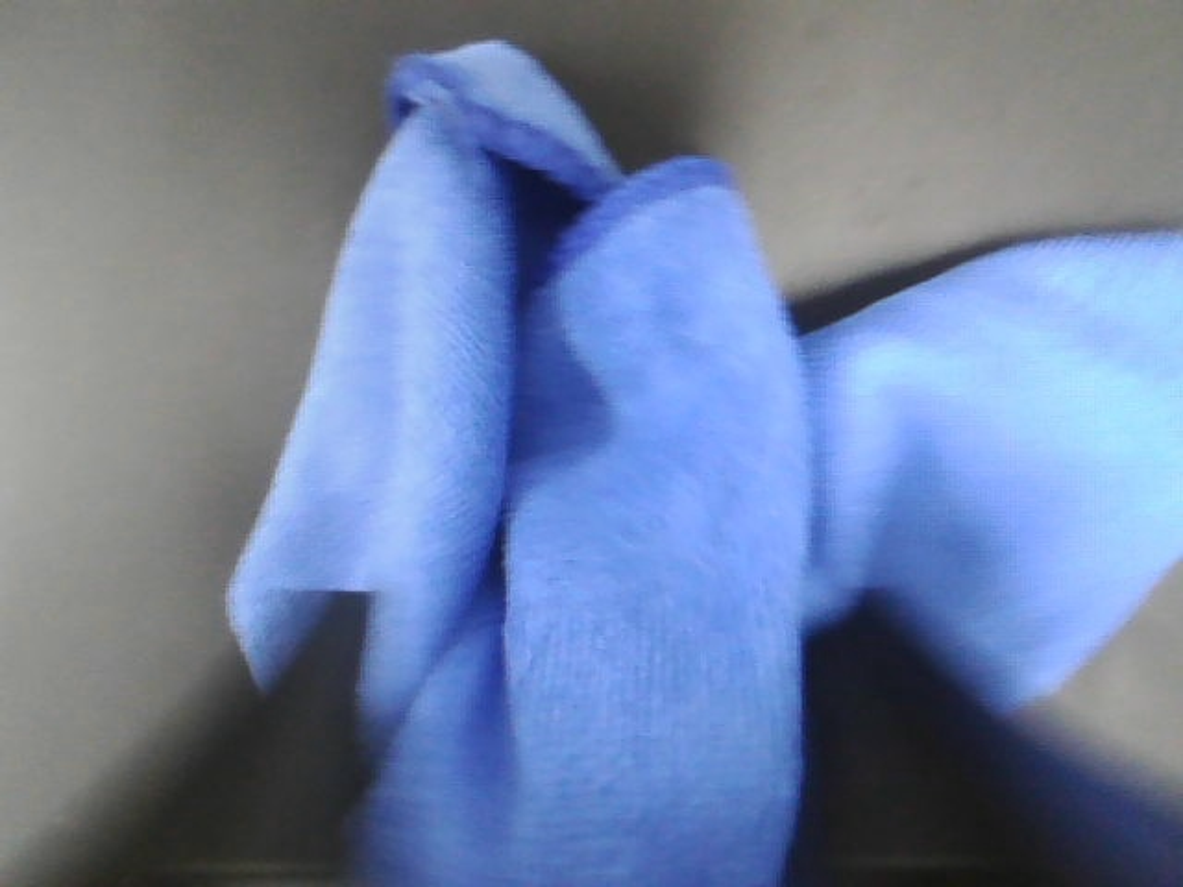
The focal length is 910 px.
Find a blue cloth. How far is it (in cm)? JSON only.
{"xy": [647, 462], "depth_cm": 11.7}
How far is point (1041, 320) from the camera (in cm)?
13.8
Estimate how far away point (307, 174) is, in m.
0.139
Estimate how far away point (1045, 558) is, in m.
0.136
